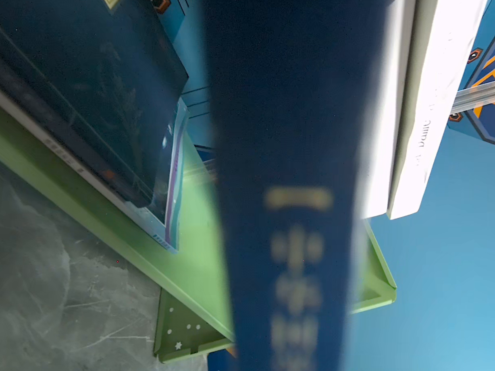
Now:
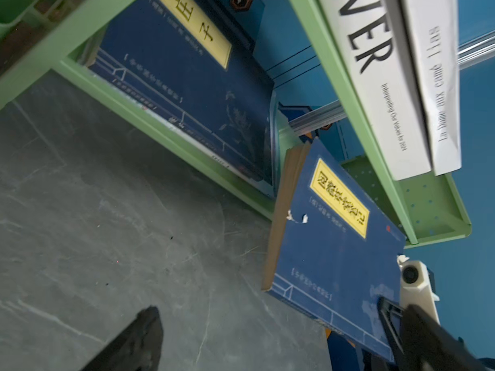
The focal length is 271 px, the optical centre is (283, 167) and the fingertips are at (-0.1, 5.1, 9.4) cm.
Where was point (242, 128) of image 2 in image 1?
[123, 110]
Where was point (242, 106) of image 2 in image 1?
[129, 78]
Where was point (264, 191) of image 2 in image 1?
[148, 230]
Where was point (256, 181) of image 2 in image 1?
[136, 207]
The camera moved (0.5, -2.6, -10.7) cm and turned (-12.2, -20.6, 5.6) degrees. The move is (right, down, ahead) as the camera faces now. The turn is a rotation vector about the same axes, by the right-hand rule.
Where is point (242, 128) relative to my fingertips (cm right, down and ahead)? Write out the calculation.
Same point in image 1: (123, 110)
Lens distortion: small
Corrected for the turn = (123, 110) rotated by (12.2, 20.6, -5.6) degrees = (223, 69)
Disparity in y = 69 − 128 = -59 px
Pixels from centre = 69 − 167 = -98 px
Depth = (focal length × move down − pixels from centre × move ahead) / disparity = (271 × (-2.6) − (-98) × (-10.7)) / (-59) = (-704.6 − 1048.6) / (-59) = -1753.2 / (-59) = 29.7 cm
Right of the camera ≈ -4.6 cm
Down from the camera ≈ -4.0 cm
From the fingertips = (right, down, depth) − fingertips = (-4.6, -4.0, 29.7) − (-0.1, 5.1, 9.4) = (-4.5, -9.1, 20.3) cm
Between the fingers? no
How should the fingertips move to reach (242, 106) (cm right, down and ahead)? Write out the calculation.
Same point in image 1: (129, 78)
Lens distortion: small
Corrected for the turn = (129, 78) rotated by (12.2, 20.6, -5.6) degrees = (223, 36)
Disparity in y = 36 − 106 = -70 px
Pixels from centre = 36 − 167 = -131 px
Depth = (focal length × move down − pixels from centre × move ahead) / disparity = (271 × (-2.6) − (-131) × (-10.7)) / (-70) = (-704.6 − 1401.7) / (-70) = -2106.3 / (-70) = 30.1 cm
Right of the camera ≈ -4.6 cm
Down from the camera ≈ -6.2 cm
From the fingertips = (right, down, depth) − fingertips = (-4.6, -6.2, 30.1) − (-0.1, 5.1, 9.4) = (-4.5, -11.3, 20.7) cm
Between the fingers? no
